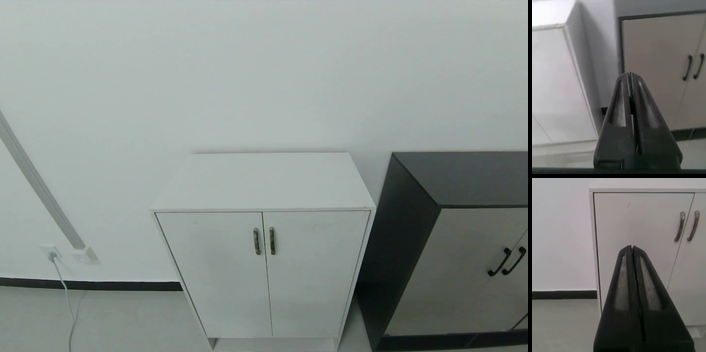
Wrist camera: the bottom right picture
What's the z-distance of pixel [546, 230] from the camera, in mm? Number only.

855

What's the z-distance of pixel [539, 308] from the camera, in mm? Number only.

1134

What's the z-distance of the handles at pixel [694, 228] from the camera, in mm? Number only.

542

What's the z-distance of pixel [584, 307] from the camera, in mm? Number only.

1150

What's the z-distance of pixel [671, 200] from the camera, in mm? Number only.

483

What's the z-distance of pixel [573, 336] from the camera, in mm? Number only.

1032

